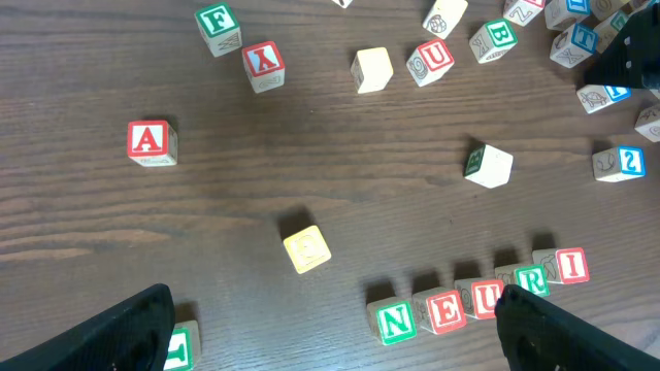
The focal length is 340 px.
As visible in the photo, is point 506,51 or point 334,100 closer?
point 334,100

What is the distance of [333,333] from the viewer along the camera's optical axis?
28.9 centimetres

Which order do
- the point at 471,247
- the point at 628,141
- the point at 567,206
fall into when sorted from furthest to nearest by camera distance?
the point at 628,141 > the point at 567,206 > the point at 471,247

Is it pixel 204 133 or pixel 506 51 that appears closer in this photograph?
pixel 204 133

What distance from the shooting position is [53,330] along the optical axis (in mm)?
255

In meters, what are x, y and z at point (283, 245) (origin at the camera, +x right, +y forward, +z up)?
(-0.044, 0.297, -0.053)

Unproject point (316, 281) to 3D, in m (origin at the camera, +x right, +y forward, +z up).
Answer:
(-0.014, 0.295, -0.085)

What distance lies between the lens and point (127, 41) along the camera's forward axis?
31.0 cm

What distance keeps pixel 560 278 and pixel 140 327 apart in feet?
1.12

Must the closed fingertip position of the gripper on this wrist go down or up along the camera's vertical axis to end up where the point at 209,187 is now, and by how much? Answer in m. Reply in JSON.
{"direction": "up", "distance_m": 0.033}

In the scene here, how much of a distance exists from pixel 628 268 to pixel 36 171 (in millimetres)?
573

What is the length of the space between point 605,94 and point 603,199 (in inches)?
4.48

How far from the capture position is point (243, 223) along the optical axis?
11.62 inches

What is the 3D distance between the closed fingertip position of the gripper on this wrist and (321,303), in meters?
0.21

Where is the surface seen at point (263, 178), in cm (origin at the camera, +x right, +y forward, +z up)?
(-6.3, 30.6, 0.6)

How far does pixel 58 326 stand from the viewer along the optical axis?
10.09 inches

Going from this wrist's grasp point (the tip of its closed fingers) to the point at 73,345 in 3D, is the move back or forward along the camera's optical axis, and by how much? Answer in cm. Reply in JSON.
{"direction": "back", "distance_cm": 3.2}

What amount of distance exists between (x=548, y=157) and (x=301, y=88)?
0.901 ft

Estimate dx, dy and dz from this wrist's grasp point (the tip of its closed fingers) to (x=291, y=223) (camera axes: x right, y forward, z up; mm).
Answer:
(-36, 207, 0)

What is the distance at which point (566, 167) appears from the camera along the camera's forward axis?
1.191 ft

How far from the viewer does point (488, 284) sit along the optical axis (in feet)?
0.95

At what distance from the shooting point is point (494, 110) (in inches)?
14.26

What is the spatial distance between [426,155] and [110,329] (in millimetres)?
308

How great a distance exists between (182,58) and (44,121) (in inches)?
5.00

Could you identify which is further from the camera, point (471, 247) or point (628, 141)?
point (628, 141)

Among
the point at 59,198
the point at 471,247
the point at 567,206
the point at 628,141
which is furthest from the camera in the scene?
the point at 628,141

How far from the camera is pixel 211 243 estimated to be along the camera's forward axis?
0.29 metres
